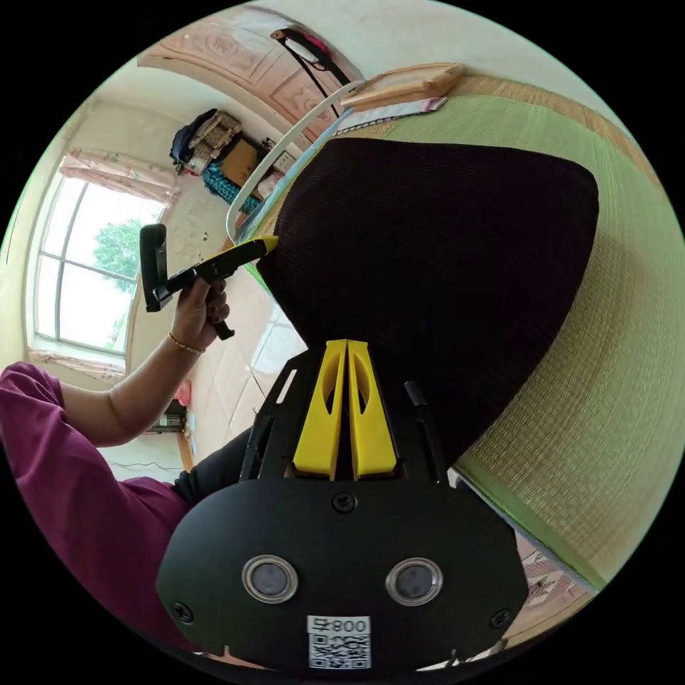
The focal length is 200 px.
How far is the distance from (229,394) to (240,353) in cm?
45.1

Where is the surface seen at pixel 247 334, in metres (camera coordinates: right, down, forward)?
(-0.985, -0.140, 1.862)

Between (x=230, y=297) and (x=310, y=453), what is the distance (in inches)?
105.90

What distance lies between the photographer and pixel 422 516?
0.132 feet

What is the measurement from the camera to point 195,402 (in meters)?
2.419

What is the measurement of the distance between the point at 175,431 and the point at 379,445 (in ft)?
13.312

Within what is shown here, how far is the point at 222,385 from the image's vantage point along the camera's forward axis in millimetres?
1980

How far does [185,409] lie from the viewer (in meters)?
2.620

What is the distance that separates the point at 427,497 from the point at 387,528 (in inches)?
0.57

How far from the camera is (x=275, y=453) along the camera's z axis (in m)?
0.062

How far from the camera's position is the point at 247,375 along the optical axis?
173.2 centimetres

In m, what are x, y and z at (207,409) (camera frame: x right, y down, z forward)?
(-1.778, 0.784, 2.152)

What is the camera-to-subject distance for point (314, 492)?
0.046 m

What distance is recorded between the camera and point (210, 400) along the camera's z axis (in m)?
2.135

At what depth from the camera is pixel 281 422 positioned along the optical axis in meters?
0.072

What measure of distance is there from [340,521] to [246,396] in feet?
6.312

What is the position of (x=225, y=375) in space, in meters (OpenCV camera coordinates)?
(-1.328, 0.300, 1.982)
